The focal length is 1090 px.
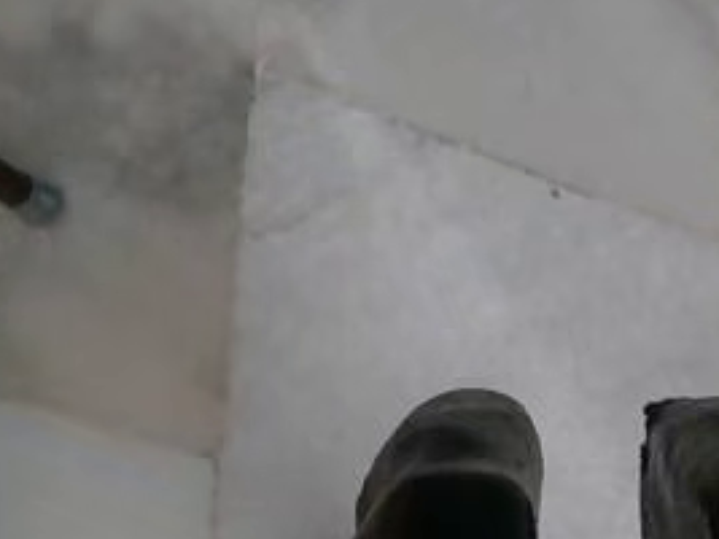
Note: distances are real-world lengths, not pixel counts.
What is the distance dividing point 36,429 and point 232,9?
0.905 ft

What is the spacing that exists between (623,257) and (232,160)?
0.24 m

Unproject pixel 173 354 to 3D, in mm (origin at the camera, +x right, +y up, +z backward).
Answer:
(-108, -52, -667)

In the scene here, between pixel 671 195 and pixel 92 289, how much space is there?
35.0 centimetres

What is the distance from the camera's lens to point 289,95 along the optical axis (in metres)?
0.68

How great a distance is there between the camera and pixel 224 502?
65.3 centimetres

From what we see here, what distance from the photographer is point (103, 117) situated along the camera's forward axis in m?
0.69

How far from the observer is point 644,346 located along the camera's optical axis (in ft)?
2.09

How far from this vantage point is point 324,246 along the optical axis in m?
0.66

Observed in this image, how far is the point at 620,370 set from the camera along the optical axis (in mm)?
637

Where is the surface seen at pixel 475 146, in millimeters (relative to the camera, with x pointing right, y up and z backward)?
(71, 73, -661)

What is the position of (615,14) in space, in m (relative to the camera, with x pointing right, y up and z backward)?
(0.156, 0.154, -0.661)

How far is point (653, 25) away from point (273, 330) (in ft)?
0.96

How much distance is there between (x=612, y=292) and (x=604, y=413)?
73mm

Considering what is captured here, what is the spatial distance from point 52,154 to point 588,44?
32.7 centimetres

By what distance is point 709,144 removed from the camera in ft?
2.12

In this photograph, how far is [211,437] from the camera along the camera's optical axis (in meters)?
0.66

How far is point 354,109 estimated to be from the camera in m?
0.67
